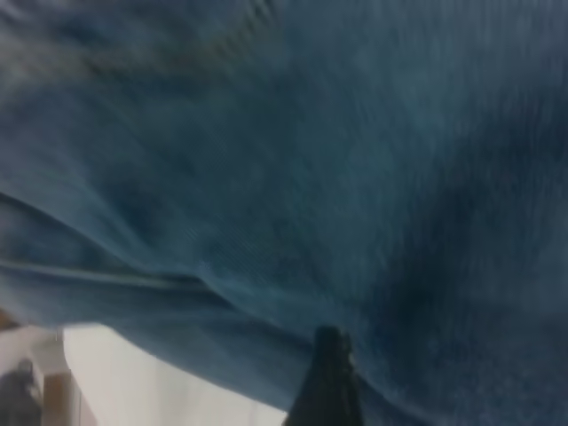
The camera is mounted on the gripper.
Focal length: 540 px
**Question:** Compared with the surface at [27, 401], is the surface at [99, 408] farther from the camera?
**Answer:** no

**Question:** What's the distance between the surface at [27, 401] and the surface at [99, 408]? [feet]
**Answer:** 7.0 ft

